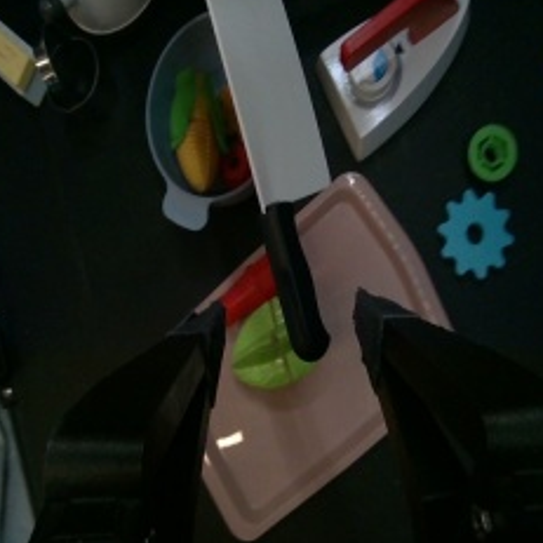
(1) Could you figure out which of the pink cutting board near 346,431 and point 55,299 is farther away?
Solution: point 55,299
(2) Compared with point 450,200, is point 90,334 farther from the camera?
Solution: Yes.
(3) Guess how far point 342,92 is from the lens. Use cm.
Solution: 29.5
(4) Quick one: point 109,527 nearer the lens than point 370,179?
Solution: Yes.
